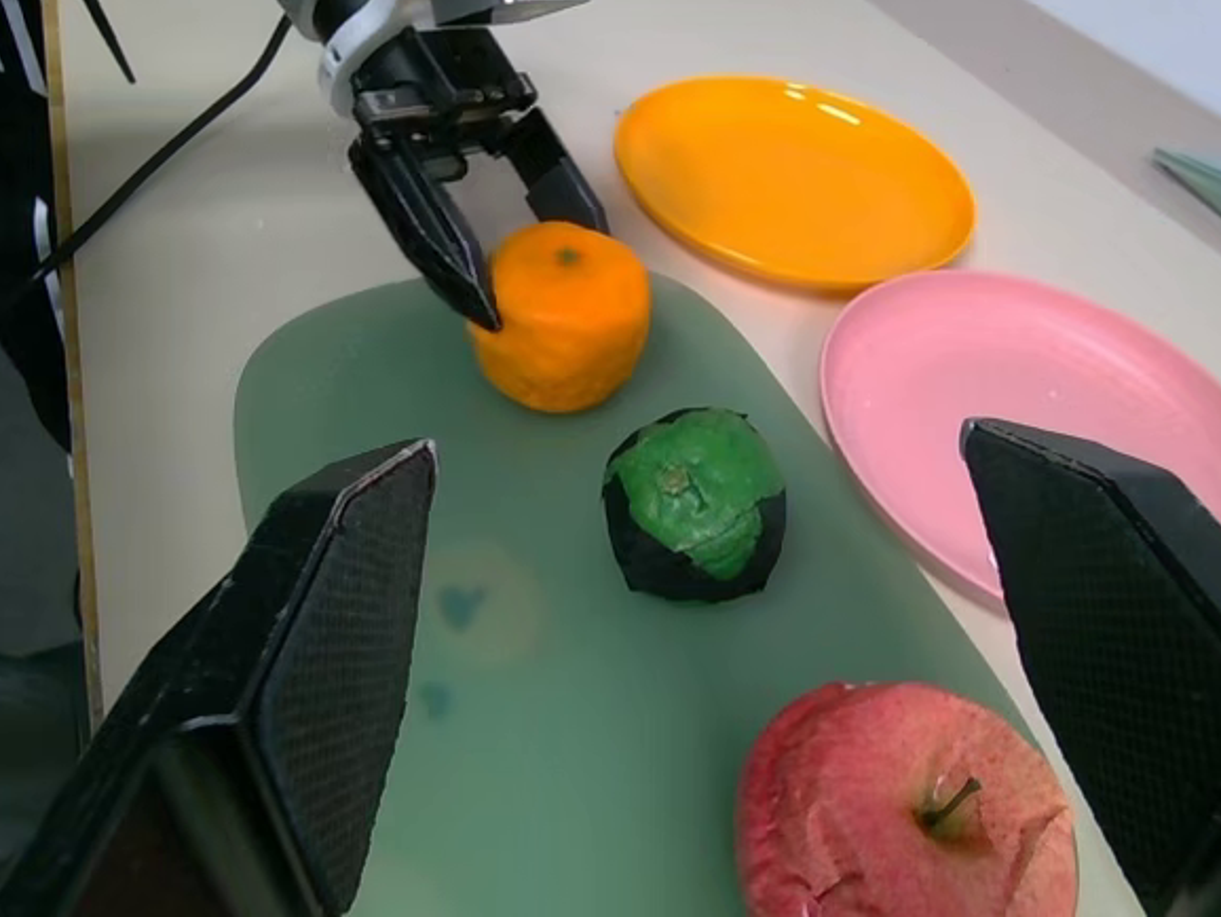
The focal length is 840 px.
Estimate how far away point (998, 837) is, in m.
0.17
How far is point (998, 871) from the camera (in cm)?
16.7
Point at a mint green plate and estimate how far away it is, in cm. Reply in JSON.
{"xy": [586, 715], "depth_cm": 24.5}
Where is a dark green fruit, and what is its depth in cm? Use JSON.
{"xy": [696, 489], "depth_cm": 24.0}
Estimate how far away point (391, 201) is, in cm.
28.4
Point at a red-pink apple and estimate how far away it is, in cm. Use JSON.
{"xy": [892, 799], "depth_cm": 17.7}
